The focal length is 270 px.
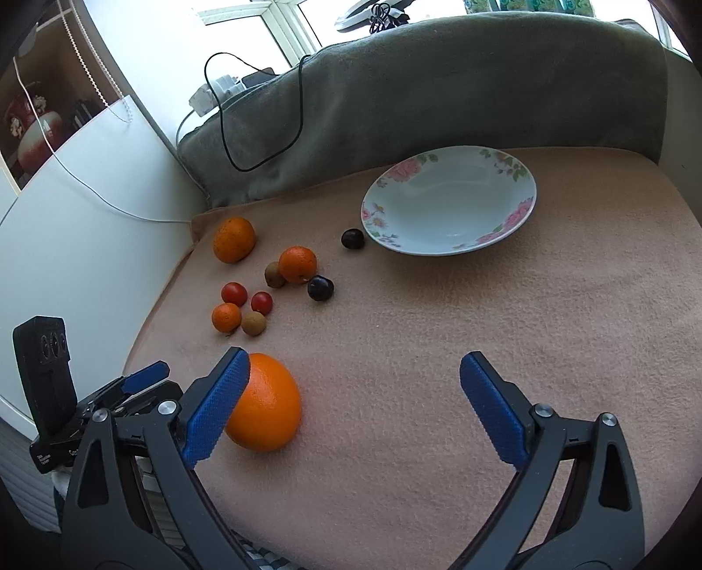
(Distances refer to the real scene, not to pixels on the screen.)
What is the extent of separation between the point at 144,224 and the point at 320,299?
1.402 feet

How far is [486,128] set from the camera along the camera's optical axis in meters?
0.260

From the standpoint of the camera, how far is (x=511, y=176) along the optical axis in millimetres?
226

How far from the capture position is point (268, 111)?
1.031 feet

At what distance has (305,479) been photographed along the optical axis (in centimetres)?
15.0

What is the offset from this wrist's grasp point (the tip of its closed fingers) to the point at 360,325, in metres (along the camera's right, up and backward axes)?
(0.006, -0.005, -0.094)

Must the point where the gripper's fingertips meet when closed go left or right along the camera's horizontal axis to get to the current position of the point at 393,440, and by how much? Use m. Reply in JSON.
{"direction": "right", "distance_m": 0.025}

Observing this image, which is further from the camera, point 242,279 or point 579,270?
point 242,279

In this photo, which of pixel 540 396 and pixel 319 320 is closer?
pixel 540 396

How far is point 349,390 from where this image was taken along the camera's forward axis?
187 mm

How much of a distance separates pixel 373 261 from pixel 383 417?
0.151 metres

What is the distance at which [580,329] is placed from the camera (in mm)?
135

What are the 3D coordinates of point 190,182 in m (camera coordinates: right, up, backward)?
(-0.359, 0.208, -0.494)

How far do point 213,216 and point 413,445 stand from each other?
0.534 metres

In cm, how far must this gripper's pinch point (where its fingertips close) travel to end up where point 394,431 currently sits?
7.3

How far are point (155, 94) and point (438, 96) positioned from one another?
0.570 metres

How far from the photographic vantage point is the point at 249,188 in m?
0.474

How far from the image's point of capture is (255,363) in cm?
17.6

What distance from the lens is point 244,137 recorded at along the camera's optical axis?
1.168ft

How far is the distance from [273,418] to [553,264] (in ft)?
0.783

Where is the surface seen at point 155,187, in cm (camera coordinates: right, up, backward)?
(-40.3, 18.4, -42.3)

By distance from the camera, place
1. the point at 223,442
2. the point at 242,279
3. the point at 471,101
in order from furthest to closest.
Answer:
the point at 242,279 → the point at 471,101 → the point at 223,442

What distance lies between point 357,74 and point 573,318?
1.035 feet

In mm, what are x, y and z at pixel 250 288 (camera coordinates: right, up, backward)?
(-131, -16, -330)

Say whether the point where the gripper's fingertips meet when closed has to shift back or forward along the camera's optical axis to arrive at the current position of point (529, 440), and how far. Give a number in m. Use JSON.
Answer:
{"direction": "back", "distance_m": 0.075}

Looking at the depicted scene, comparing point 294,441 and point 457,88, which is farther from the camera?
point 457,88

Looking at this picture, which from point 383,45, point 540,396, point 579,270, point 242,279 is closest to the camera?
point 540,396
